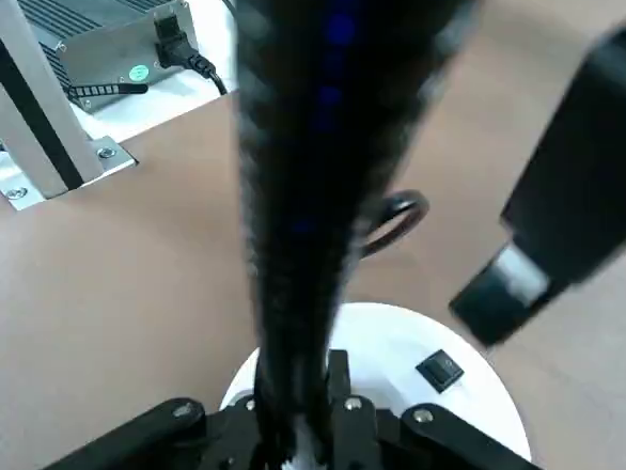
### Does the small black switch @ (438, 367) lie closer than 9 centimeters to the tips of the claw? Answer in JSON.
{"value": true}

